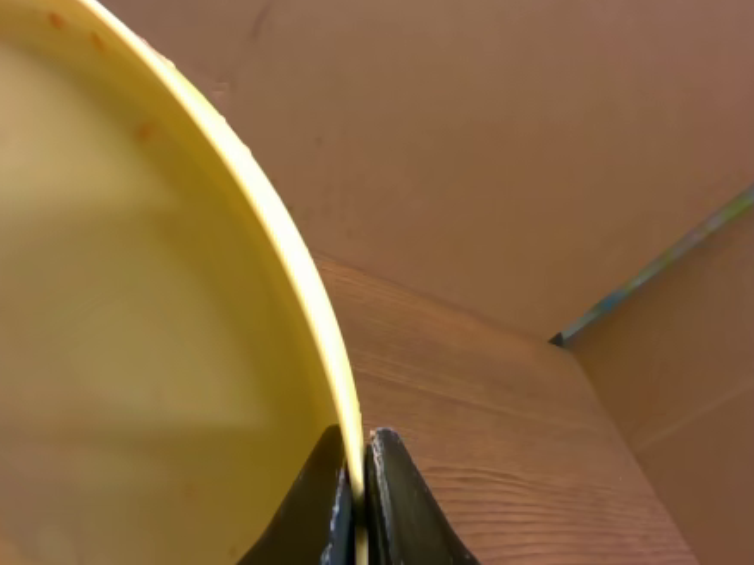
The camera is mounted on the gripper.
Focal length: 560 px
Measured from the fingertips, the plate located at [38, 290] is 8.1 centimetres away.
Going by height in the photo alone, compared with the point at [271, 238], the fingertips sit lower.
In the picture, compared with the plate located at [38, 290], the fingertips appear lower.
